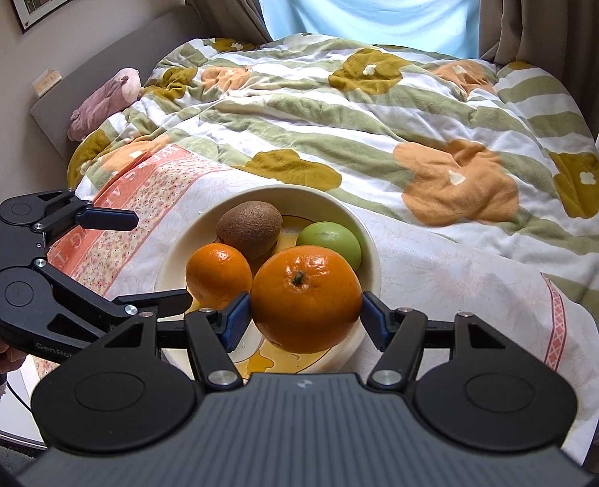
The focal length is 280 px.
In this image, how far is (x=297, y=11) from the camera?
1.20 meters

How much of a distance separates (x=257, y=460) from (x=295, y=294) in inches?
3.32

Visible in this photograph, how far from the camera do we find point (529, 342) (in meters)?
0.16

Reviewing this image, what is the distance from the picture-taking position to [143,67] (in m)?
1.08

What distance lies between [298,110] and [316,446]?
0.80 metres

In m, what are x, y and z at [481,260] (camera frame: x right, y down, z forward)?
(0.171, 0.029, 0.227)

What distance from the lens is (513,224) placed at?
41.7cm

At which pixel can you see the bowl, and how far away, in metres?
(371, 255), 0.211 metres

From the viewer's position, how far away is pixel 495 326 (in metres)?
0.18

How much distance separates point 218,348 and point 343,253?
5.62 inches

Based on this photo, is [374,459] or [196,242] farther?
[196,242]

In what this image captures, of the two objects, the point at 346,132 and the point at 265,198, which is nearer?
the point at 265,198

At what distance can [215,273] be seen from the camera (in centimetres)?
20.4

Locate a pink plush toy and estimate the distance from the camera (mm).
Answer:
(105, 105), 884 mm

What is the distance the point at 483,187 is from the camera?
18.08 inches

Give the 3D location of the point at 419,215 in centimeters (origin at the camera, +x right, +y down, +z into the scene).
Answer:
(21.3, -2.8, 47.7)

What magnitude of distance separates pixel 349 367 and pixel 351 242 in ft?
0.32

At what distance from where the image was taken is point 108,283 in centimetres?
29.9

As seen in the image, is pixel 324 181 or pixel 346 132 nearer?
pixel 324 181
